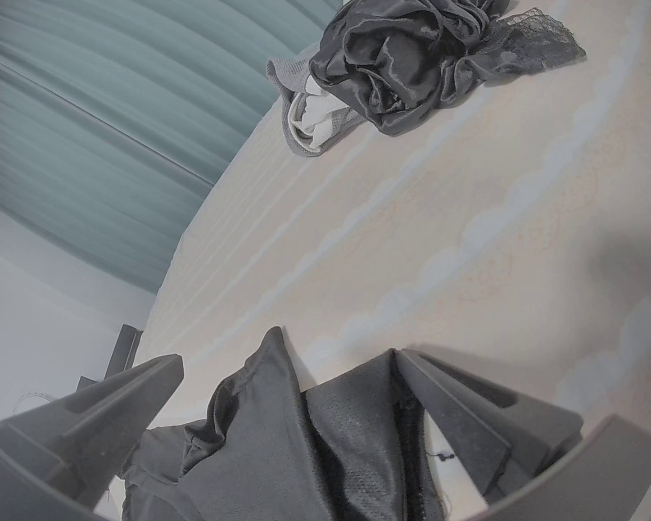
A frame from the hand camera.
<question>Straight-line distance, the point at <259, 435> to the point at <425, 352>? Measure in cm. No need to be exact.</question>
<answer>12</answer>
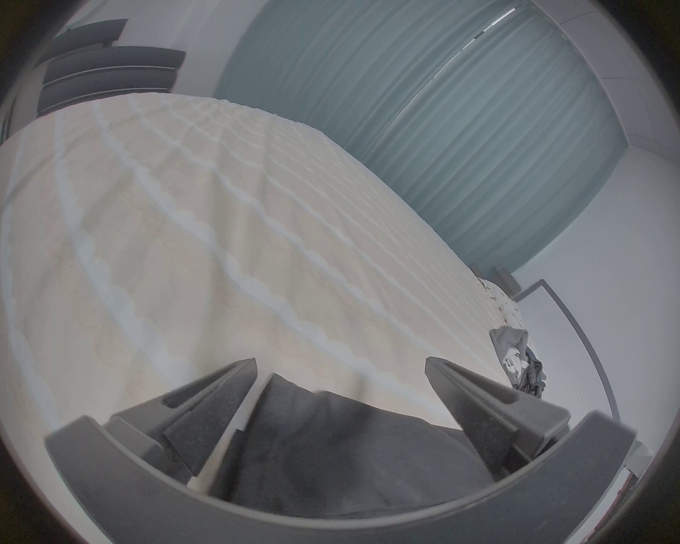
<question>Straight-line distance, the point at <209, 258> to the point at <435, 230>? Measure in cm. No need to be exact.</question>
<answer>157</answer>
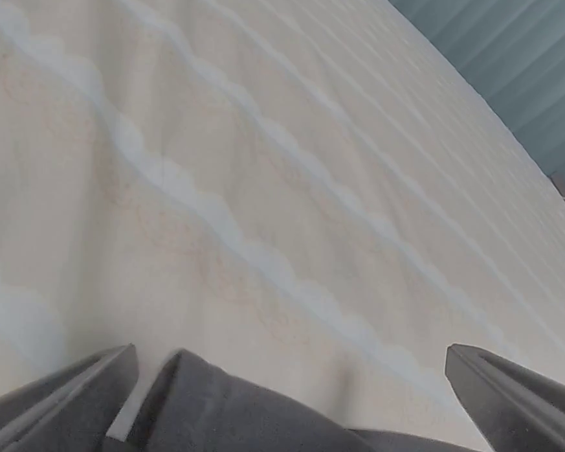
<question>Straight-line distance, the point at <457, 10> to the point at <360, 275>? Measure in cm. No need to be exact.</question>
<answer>140</answer>
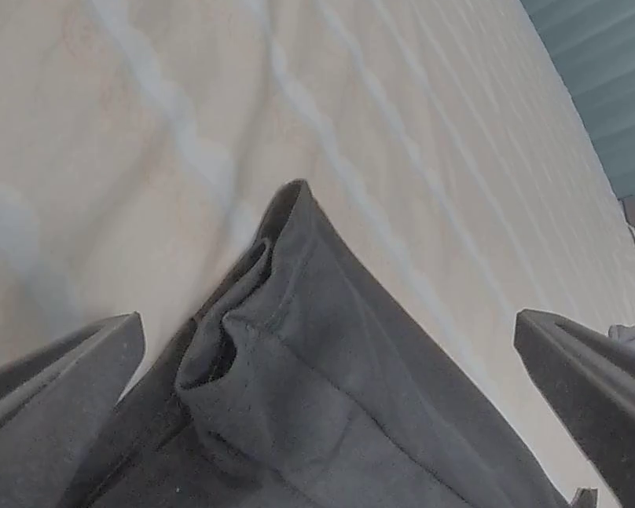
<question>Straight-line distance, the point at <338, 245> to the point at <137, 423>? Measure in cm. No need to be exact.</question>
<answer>12</answer>
